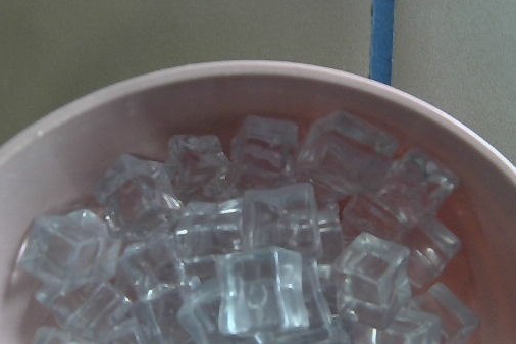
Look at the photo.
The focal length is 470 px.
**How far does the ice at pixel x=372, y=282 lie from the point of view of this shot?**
16.2 centimetres or so.

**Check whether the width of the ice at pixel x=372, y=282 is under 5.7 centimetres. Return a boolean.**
true

